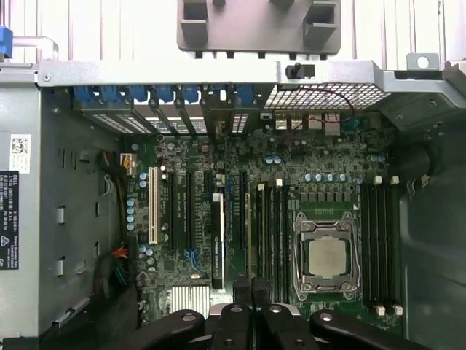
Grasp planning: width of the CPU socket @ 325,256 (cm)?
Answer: around 7.3 centimetres
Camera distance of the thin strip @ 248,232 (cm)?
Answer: around 33.5 centimetres
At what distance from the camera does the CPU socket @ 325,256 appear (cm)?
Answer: around 33.1 centimetres
